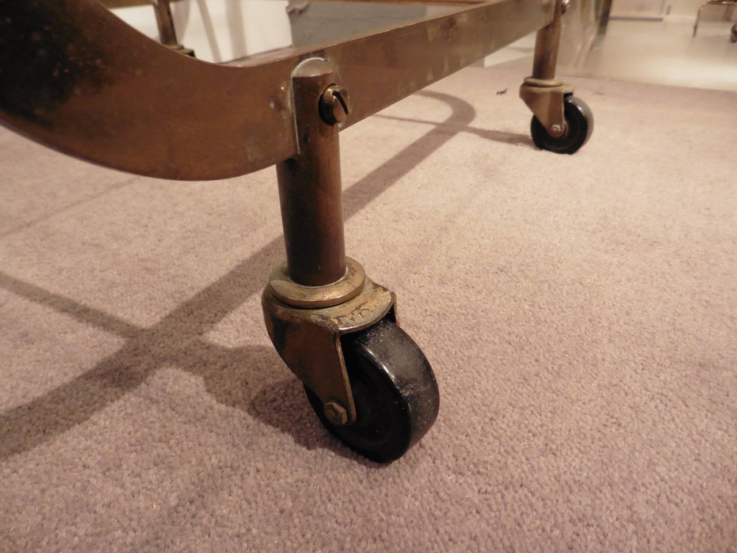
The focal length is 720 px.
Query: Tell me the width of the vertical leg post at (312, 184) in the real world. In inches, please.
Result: Best guess: 0.8in.
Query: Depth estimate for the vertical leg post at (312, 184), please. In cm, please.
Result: 23.5cm from the camera.
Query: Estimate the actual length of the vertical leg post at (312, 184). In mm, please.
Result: Roughly 74mm at its longest.
